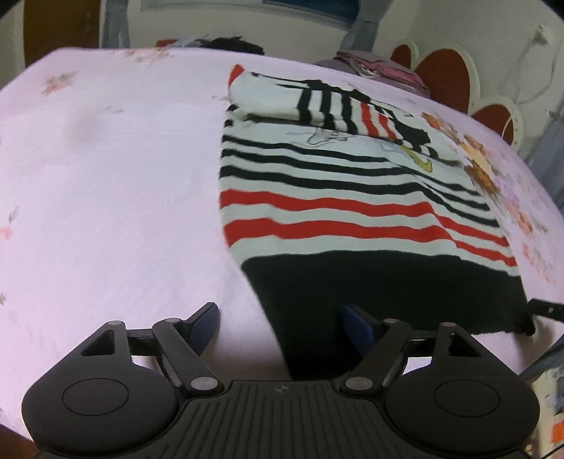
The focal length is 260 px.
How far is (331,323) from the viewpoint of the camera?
17.8 cm

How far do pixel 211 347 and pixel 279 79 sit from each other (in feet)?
1.711

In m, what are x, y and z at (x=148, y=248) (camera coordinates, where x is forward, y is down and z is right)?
(0.182, 0.002, -0.101)

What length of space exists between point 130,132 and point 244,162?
0.513ft

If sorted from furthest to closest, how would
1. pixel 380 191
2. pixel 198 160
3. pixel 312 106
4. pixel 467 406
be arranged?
pixel 312 106 → pixel 380 191 → pixel 198 160 → pixel 467 406

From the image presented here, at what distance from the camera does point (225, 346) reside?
0.503 ft

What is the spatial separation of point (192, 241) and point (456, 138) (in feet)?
2.387

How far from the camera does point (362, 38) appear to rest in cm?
154.1

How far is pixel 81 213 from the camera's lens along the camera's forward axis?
183 mm

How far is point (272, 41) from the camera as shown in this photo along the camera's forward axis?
61.17 inches

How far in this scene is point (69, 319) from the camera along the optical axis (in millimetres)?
131

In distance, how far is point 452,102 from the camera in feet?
3.885

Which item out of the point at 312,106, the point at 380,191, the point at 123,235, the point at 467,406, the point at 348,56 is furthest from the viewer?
the point at 348,56

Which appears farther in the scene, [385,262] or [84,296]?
[385,262]

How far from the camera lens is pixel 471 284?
0.233 m

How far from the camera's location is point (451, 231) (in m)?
0.284

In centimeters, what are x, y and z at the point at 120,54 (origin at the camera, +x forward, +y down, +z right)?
(45.6, -50.2, -42.9)

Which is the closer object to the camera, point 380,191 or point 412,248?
point 412,248

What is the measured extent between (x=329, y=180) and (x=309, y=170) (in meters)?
0.024

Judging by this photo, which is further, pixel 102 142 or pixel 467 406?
pixel 102 142

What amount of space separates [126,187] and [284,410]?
0.236 meters

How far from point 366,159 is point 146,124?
29.7cm

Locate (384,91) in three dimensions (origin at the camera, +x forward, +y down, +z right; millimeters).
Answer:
(643, -452, 302)
